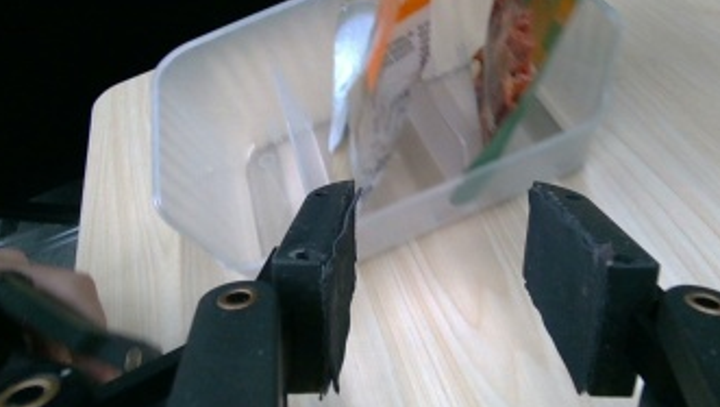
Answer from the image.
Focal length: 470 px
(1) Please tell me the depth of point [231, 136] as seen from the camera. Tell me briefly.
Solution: Around 33.8 centimetres.
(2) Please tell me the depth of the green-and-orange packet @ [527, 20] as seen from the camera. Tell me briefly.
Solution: Around 21.1 centimetres.
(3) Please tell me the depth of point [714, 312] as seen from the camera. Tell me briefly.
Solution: Around 6.2 centimetres.
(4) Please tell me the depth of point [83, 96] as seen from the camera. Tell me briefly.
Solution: Around 96.6 centimetres.
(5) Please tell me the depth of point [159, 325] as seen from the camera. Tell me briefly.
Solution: Around 30.0 centimetres.
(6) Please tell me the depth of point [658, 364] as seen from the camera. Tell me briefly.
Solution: Around 6.6 centimetres.
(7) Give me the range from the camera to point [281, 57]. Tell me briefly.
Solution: Estimated at 31.2 centimetres.
